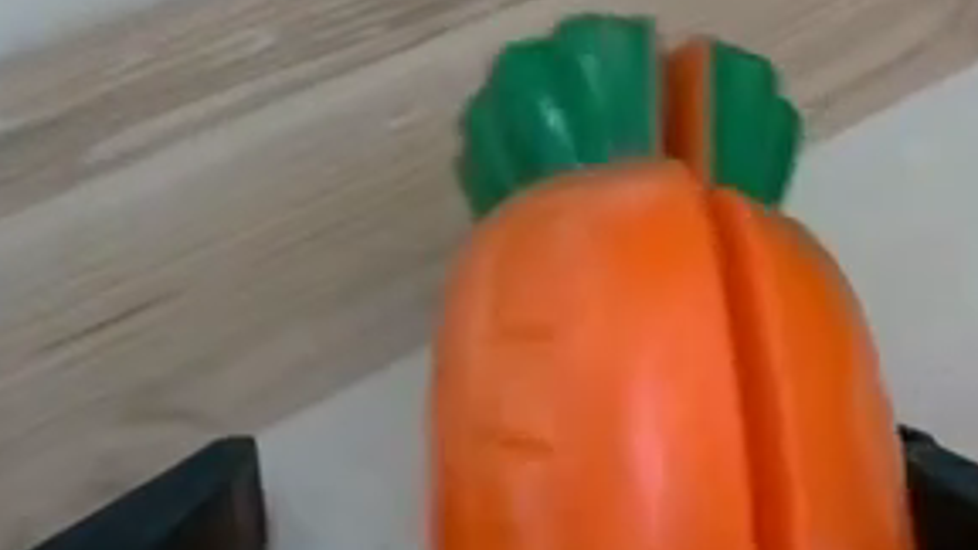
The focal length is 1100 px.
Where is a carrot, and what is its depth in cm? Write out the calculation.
Pixel: (667, 493)
Opposite edges: (435, 479), (895, 444)
Apparent size = √((895 - 435)² + (479 - 444)²) = 461 px
Real size ≈ 3.6 cm
Depth = focal length · real size / apparent size = 1100 · 3.6 / 461 = 8.6 cm
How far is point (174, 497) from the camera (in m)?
0.091
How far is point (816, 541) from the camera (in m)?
0.080
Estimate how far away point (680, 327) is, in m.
0.086
